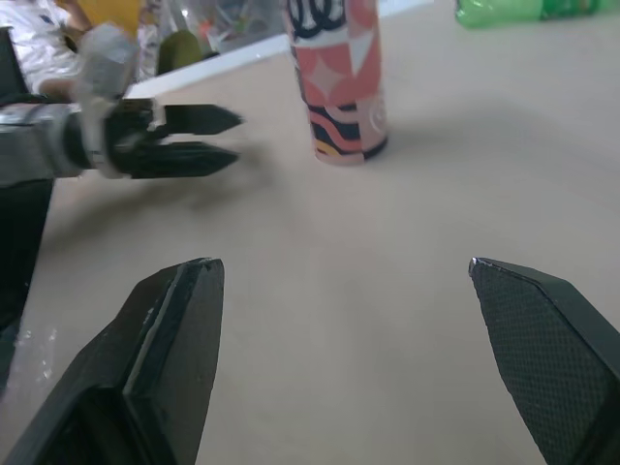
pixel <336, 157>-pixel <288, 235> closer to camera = pixel <288, 235>
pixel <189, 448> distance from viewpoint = 2.6 in
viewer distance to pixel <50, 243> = 12.4 in
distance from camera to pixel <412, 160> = 11.1 in
